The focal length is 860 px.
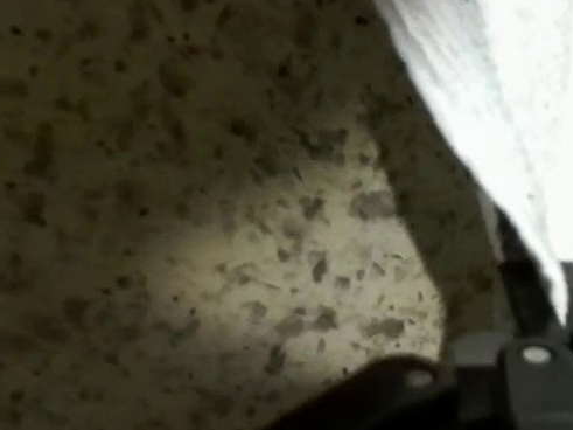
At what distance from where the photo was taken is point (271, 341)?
0.215m

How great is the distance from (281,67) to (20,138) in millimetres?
58

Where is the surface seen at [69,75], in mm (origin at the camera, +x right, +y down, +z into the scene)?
(-45, -29, 185)

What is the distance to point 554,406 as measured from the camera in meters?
0.110

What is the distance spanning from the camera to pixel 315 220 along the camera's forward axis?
0.686ft

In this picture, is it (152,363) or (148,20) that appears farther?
(152,363)

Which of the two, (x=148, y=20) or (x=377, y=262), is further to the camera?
(x=377, y=262)

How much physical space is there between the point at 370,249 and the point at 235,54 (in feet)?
0.195

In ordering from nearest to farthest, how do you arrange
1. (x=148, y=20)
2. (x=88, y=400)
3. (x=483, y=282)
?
(x=148, y=20), (x=88, y=400), (x=483, y=282)

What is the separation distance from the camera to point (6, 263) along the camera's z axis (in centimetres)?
19.2

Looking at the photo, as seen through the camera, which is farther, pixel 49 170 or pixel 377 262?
pixel 377 262

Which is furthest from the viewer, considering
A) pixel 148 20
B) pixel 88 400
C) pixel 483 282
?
pixel 483 282

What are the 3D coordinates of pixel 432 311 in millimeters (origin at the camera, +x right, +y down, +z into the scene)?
(39, 26, 225)

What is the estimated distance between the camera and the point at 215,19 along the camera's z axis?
190mm

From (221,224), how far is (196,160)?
1.7 centimetres

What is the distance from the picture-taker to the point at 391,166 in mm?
211

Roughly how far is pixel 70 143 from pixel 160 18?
33 millimetres

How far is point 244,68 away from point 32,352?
0.080 meters

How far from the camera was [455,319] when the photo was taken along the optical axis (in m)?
0.228

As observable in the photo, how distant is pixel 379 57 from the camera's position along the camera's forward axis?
0.202 metres

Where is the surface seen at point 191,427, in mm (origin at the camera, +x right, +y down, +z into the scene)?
(-23, 53, 216)

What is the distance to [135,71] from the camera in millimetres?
188
